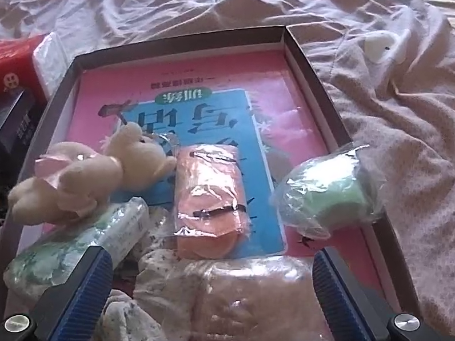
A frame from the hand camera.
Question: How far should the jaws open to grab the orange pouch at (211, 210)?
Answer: About 3.8 cm.

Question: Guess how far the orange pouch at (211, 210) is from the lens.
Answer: The camera is 18.5 cm from the orange pouch at (211, 210).

